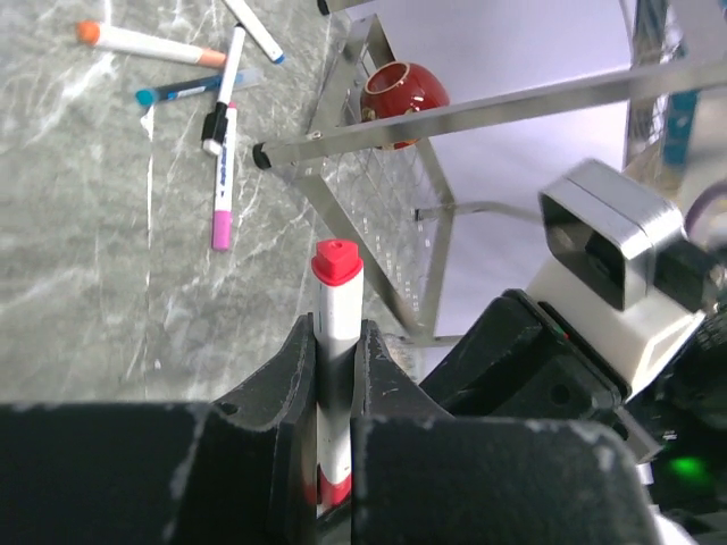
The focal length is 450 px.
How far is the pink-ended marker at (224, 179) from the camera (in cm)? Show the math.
Actual size ≈ 12.0 cm
Edges: (221, 250), (228, 105)
Size in the image = √((228 - 221)² + (250 - 105)²) = 145 px
Distance from the camera = focal length · actual size / size in the image = 450 · 12.0 / 145 = 37.2 cm
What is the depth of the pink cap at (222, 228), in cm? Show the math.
Actual size ≈ 3.0 cm
Edges: (221, 250), (223, 212)
Size in the image = √((223 - 221)² + (250 - 212)²) = 38 px
Distance from the camera = focal length · actual size / size in the image = 450 · 3.0 / 38 = 35.5 cm
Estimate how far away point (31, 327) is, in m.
0.221
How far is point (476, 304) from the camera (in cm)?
82.6
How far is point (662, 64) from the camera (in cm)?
29.1
